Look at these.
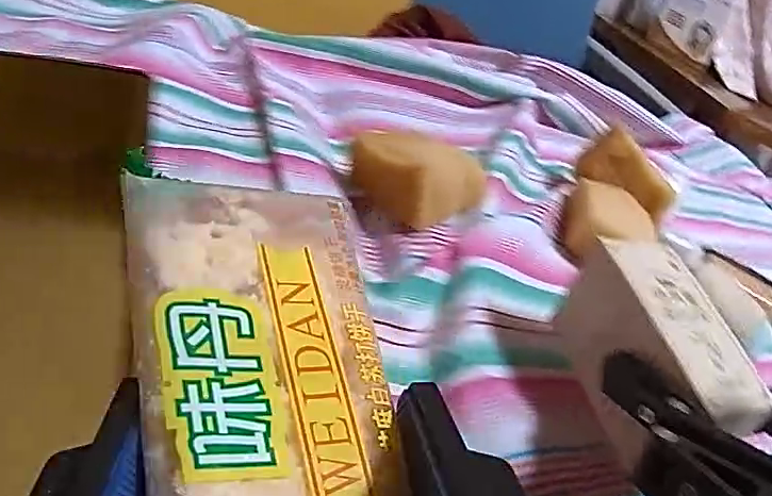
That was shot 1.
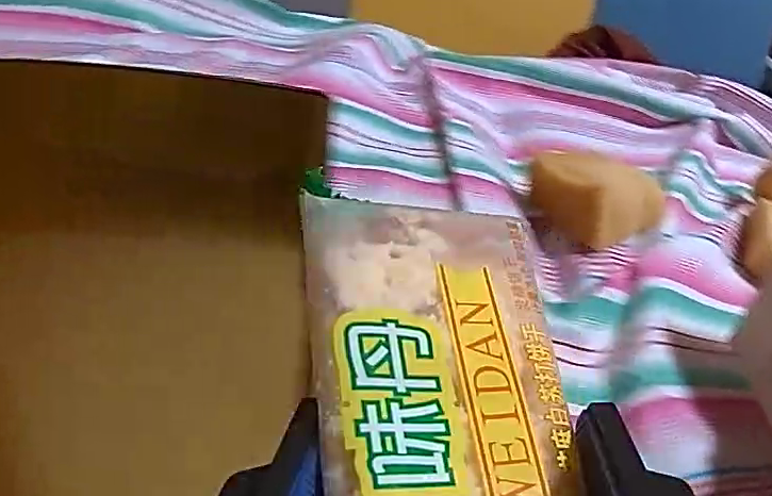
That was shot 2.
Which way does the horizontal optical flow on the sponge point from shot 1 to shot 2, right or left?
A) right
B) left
A
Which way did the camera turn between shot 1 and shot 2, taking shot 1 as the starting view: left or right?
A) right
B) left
B
